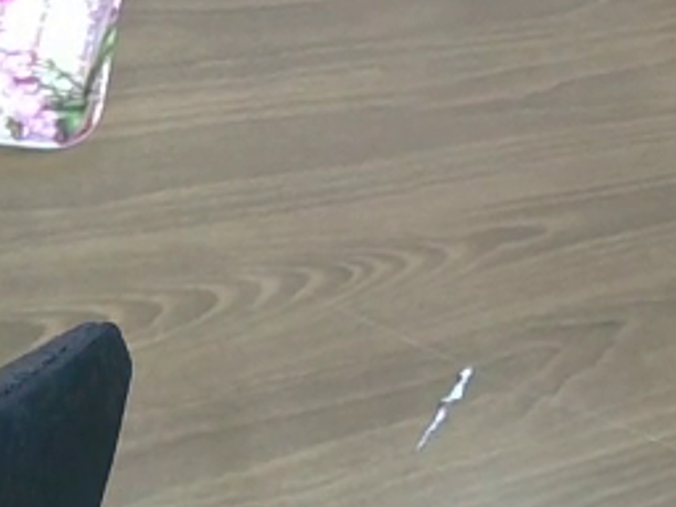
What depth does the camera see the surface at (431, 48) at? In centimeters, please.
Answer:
approximately 55.7 centimeters
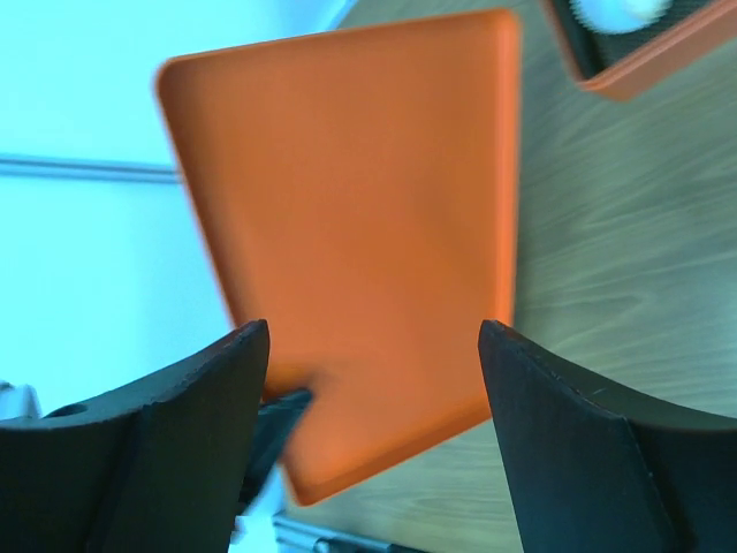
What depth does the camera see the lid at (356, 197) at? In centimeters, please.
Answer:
approximately 27.7 centimeters
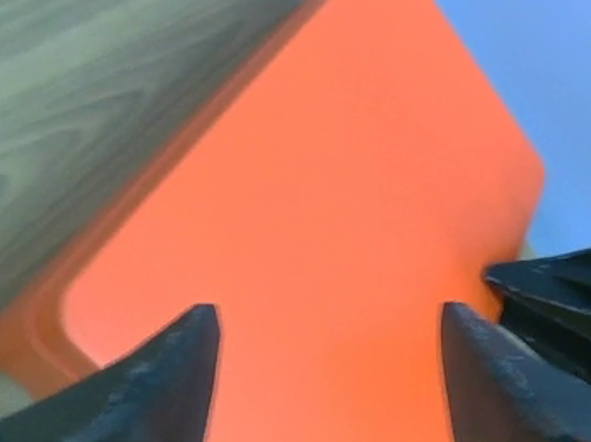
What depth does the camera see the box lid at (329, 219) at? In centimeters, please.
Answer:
approximately 31.6 centimeters
